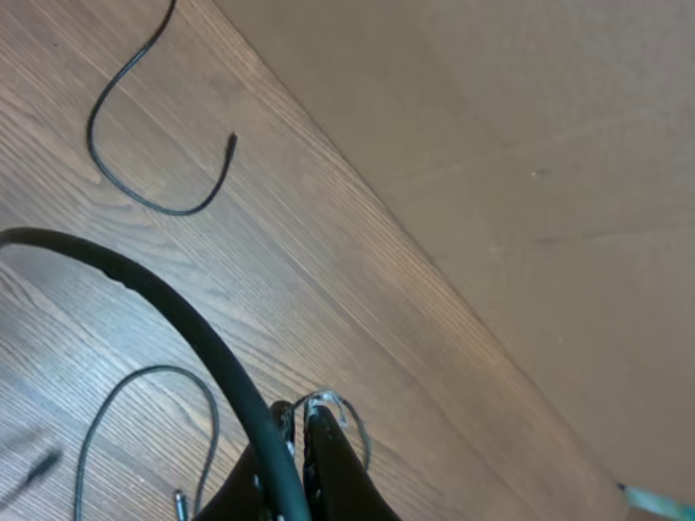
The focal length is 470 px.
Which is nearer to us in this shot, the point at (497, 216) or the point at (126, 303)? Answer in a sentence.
The nearer one is the point at (126, 303).
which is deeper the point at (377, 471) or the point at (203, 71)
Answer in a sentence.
The point at (377, 471) is the farther one.
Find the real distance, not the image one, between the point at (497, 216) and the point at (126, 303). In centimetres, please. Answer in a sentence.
That's roughly 44.3 cm.
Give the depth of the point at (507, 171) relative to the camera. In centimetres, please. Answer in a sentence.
That's 54.0 cm.
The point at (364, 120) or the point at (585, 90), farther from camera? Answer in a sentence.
The point at (364, 120) is deeper.
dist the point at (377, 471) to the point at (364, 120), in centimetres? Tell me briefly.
Looks like 46.1 cm.
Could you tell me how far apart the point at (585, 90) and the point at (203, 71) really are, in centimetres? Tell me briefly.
approx 39.8 cm
